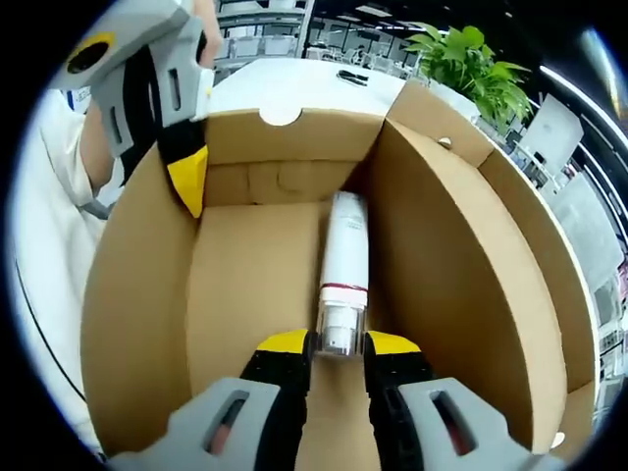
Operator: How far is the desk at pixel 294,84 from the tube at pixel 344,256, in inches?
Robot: approximately 22.0in
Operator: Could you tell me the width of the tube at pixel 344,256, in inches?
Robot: approximately 1.1in
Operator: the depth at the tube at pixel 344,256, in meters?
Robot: approximately 0.132m
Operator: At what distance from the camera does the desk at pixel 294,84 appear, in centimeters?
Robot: approximately 45.4cm
